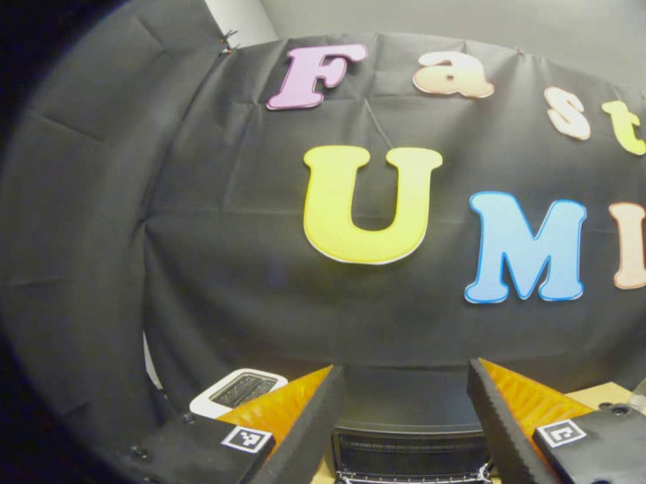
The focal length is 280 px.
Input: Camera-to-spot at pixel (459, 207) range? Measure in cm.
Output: 60.4 centimetres
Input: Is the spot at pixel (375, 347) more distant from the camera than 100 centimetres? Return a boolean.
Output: false
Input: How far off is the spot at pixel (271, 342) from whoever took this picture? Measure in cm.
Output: 67.5 centimetres
